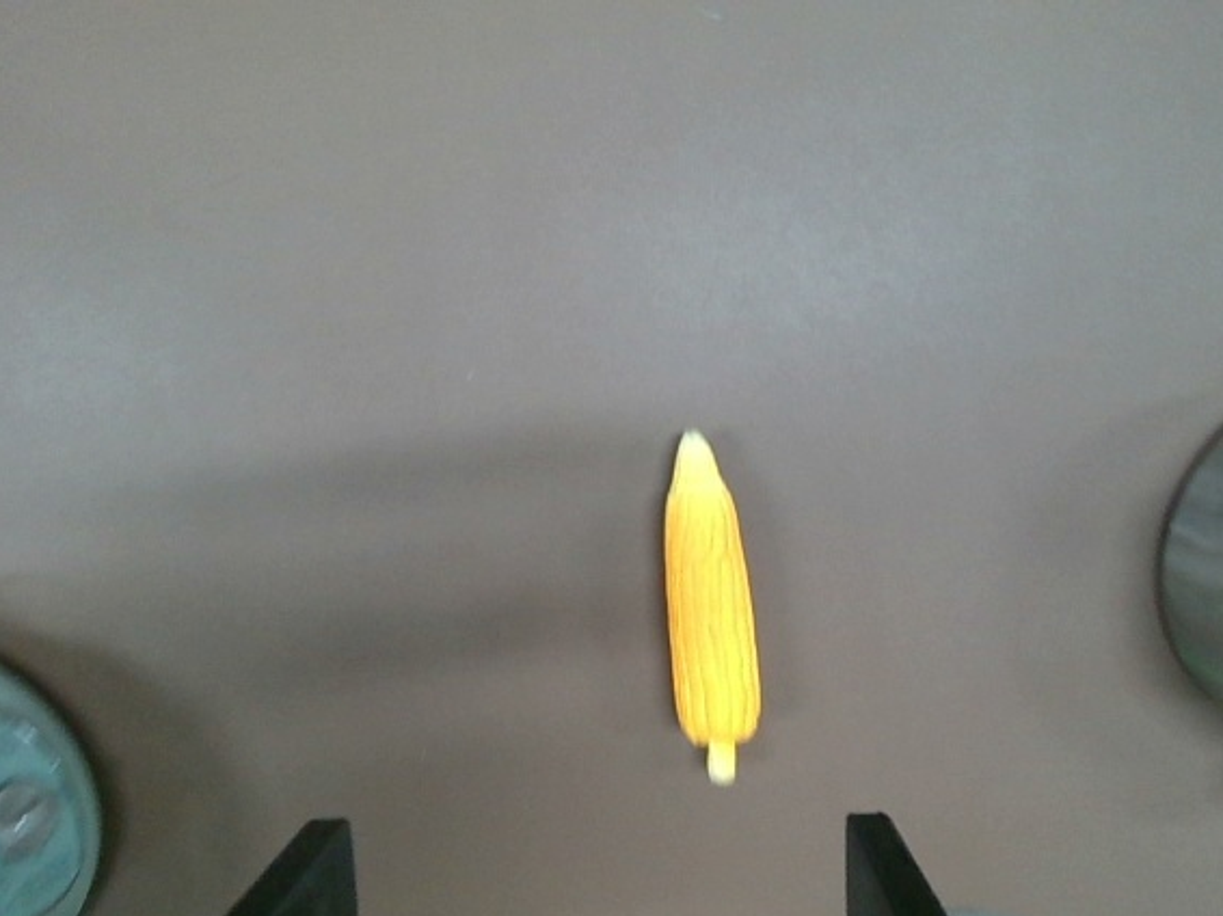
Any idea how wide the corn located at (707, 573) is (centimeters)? Approximately 4.7 centimeters
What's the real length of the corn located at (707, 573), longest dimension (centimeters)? Approximately 21.6 centimeters
